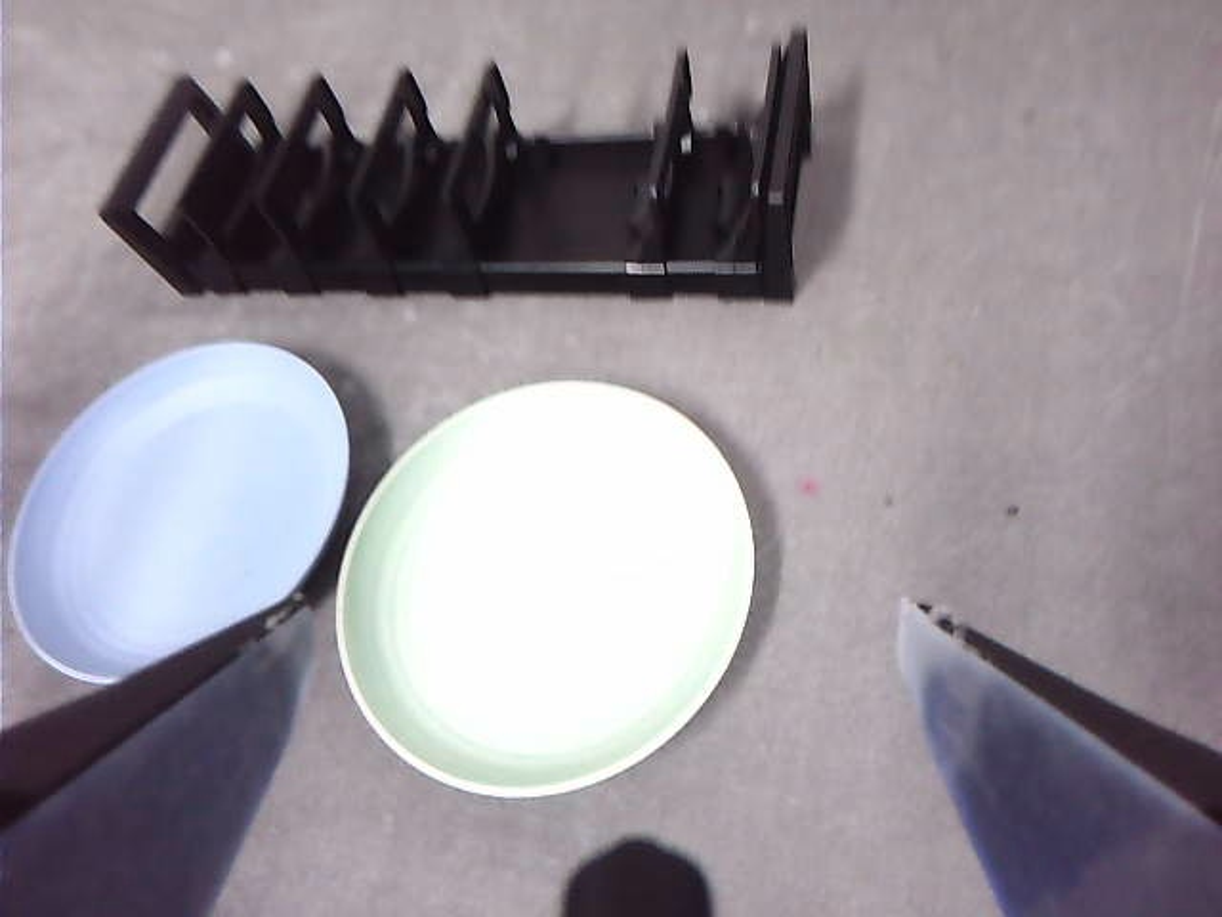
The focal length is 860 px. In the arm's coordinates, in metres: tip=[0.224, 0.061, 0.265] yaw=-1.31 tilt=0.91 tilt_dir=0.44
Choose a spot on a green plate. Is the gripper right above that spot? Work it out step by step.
Green plate: pixel (545, 581)
Where the gripper would land: (752, 829)
Offset right in the image ~ -0.094 m
Offset up in the image ~ 0.113 m
Image right, in the arm's axes = (cos(yaw), sin(yaw)) = (cos(-1.31), sin(-1.31)) = (0.258, -0.966)
Image up, in the arm's axes = (-sin(yaw), cos(yaw)) = (0.966, 0.258)
Move = offset right * image right + offset up * image up = -0.094 * (0.258, -0.966) + 0.113 * (0.966, 0.258) = (0.085, 0.120) m
Goal = tip + move = (0.224, 0.061) + (0.085, 0.120) = (0.309, 0.181) m
Distance to move = sqrt(0.085**2 + 0.120**2) = 0.147 m
Lined up (within 0.02 m)? 0.147 >= 0.02, so no
